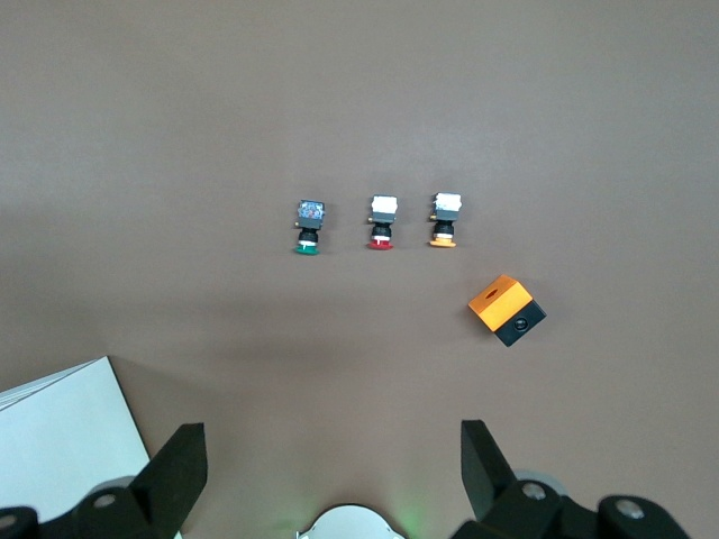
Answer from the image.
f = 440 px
Operator: Camera distance of point (621, 69)? Tell me briefly.
Robot: Measured from the camera, point (621, 69) is 0.622 meters away.
Operator: Is the yellow button at pixel (446, 220) more than 1 meter from where the picture was taken?
Robot: No
Operator: Using depth, how far is point (582, 118) from point (655, 291)? Tell me briefly.
Robot: A string stretched from point (582, 118) to point (655, 291) would measure 0.289 meters.
Operator: For this image, determine the depth of point (357, 229). Tell me briefly.
Robot: The range from the camera to point (357, 229) is 0.669 meters.
Operator: Would you say point (655, 291) lies more than 1.3 meters from where the camera is?
Robot: No
Operator: Can you measure point (621, 69) to the yellow button at pixel (446, 220)? Tell me briefly.
Robot: Between point (621, 69) and the yellow button at pixel (446, 220), the distance is 0.333 meters.
Operator: How far apart, point to point, are point (143, 165) and point (71, 113)? Tell me briefly.
Robot: Measured in 3D, the distance from point (143, 165) to point (71, 113) is 0.132 meters.
